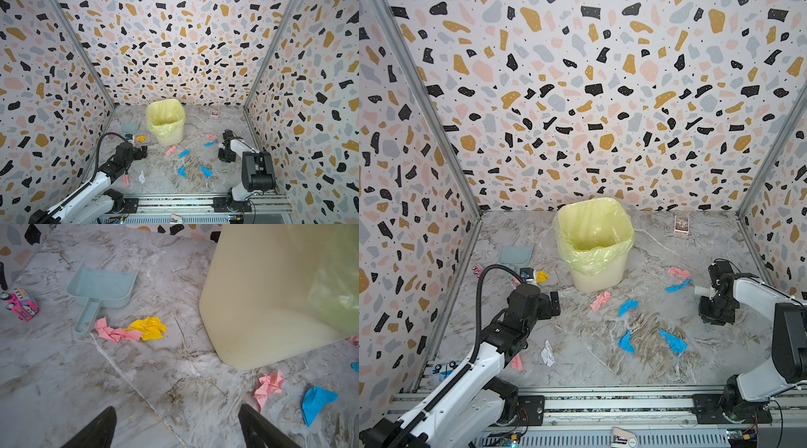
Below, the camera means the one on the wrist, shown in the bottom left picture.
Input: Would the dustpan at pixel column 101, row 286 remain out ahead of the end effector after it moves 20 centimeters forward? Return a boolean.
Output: True
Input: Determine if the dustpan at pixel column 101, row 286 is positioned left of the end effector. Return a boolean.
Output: True
